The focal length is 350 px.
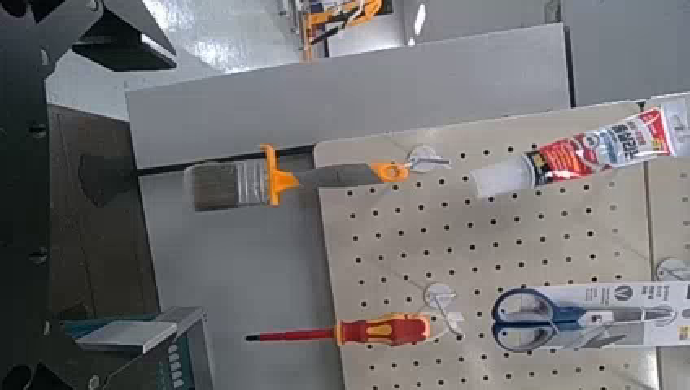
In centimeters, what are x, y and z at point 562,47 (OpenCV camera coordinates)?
(27.4, -19.3, 44.6)

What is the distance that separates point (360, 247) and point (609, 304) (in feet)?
0.889

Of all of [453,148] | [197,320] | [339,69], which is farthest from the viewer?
[339,69]

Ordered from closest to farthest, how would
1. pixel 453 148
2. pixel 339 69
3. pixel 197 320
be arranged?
pixel 197 320 < pixel 453 148 < pixel 339 69

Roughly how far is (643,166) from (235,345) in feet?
1.914

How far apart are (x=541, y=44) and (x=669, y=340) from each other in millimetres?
363

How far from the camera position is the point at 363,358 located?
0.464 meters

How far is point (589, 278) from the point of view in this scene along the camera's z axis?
43.7 centimetres

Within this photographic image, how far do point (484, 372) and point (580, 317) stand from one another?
15.7cm

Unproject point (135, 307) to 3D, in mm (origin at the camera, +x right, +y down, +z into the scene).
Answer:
(-289, 149, 479)

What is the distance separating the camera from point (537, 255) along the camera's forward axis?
0.439 metres

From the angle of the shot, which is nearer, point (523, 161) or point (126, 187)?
point (523, 161)

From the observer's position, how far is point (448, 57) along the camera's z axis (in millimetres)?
459

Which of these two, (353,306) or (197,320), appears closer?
(197,320)

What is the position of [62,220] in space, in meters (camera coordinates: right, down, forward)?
(-0.321, 0.024, 0.395)

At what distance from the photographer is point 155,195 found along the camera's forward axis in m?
0.501

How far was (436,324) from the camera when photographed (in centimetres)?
45.4

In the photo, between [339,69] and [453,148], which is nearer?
[453,148]

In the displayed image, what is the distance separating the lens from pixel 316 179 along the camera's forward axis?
1.223 ft

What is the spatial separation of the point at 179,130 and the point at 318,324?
335mm

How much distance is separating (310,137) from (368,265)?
190mm

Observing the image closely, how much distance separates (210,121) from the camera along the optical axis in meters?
0.491

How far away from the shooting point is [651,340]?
1.176ft
